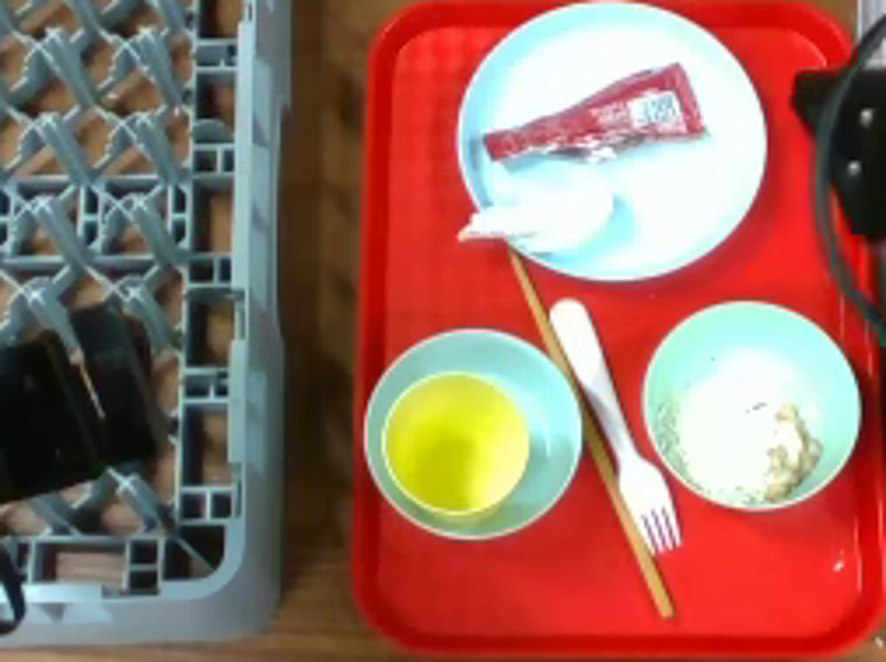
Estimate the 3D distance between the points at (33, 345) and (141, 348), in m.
0.091
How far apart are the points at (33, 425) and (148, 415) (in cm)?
4.7
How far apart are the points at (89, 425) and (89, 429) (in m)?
0.002
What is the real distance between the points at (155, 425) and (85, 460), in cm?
3.2
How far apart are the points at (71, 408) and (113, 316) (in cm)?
4.2
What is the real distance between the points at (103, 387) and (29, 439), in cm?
3.7
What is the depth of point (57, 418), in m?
0.648
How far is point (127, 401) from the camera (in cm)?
66.5
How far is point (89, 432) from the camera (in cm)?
65.0
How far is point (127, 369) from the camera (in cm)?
66.0
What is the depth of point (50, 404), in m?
0.646
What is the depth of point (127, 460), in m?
0.673
